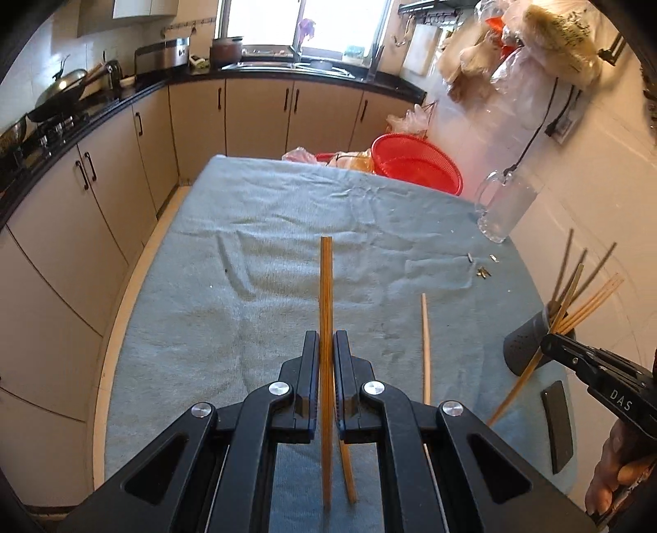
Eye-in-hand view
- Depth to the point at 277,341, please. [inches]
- 10.2 inches or so.
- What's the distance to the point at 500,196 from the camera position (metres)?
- Somewhere near 0.418 metres.
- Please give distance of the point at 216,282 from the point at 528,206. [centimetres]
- Around 58.6 centimetres.
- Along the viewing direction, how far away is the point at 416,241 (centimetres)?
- Around 40.2 centimetres.
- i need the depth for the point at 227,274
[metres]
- 0.295 metres or so.
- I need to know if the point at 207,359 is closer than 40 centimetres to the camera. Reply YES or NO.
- YES.
